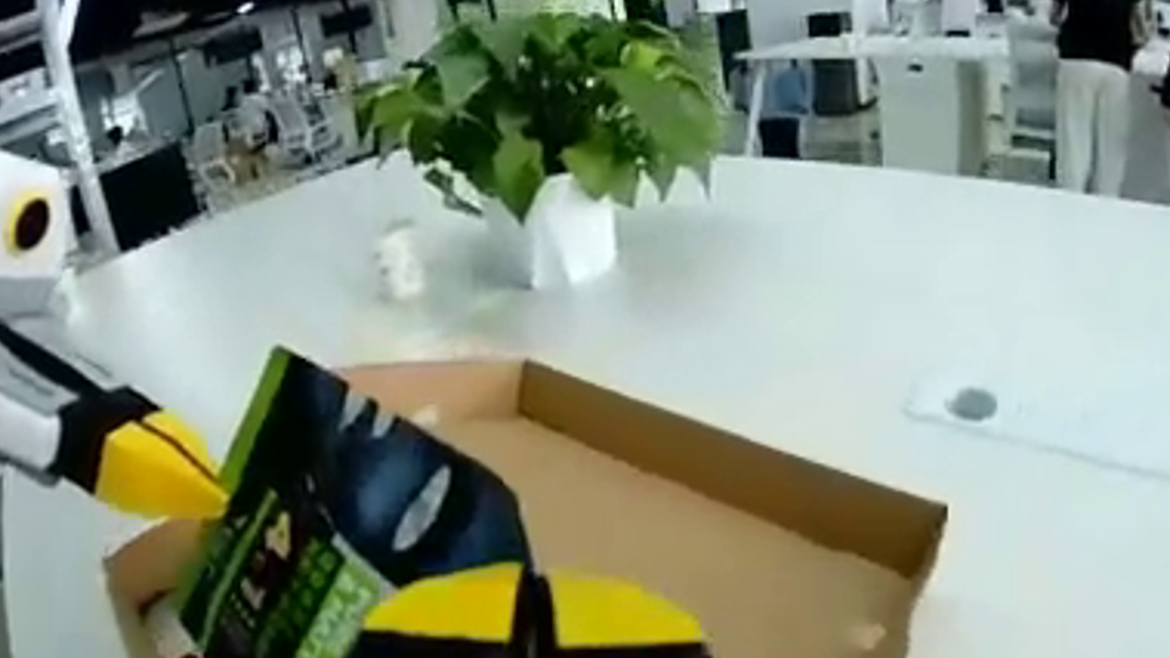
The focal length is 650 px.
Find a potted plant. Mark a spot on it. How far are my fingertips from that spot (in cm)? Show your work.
Where the fingertips would meet: pixel (583, 531), depth ≈ 12.8 cm
Potted plant: pixel (541, 118), depth ≈ 60.9 cm
Ahead = object depth - fingertip depth = 60.9 - 12.8 = 48.1 cm
Right of the fingertips ≈ 0.0 cm
Down from the fingertips ≈ -19.5 cm
Straight-line distance = √(ahead² + right² + down²) = √(48.1² + 0.0² + (-19.5)²) = 51.9 cm
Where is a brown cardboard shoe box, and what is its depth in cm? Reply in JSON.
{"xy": [794, 557], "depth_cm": 28.2}
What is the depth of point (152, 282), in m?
1.082
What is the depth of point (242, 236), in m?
1.272
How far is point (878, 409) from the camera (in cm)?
40.8
